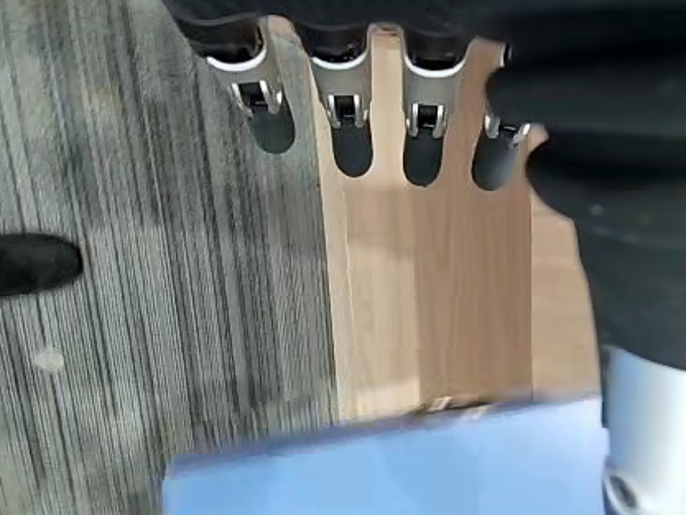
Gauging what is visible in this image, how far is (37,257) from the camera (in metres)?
0.569

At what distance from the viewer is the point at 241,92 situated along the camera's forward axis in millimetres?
155

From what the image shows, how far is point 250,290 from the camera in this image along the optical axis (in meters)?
0.686

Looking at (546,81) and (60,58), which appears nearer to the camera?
(546,81)

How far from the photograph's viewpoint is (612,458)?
0.079 metres

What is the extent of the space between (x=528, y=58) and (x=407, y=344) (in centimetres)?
69.4

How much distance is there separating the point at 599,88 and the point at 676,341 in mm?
32

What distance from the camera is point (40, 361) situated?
58.3 cm

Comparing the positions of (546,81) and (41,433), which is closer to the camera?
(546,81)

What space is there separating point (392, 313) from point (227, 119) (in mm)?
331

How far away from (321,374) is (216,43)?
651 mm

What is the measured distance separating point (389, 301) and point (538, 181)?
25.76 inches

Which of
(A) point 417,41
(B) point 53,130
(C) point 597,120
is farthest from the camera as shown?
(B) point 53,130

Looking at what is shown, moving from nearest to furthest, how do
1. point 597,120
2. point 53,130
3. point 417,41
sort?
point 597,120, point 417,41, point 53,130

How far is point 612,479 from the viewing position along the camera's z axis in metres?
0.080

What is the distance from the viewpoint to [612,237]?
2.34 inches

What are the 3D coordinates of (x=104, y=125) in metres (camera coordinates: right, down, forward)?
(-0.261, -0.143, 0.605)

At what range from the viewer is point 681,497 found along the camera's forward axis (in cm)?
7.0

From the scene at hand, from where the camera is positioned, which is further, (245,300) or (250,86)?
(245,300)

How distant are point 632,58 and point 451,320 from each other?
2.446 ft

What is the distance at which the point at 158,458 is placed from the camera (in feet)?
2.093

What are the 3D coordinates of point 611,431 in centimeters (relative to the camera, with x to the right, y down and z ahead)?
(4.3, 2.8, 7.8)

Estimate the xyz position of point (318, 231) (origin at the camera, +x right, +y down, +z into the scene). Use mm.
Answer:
(-34, -36, 728)
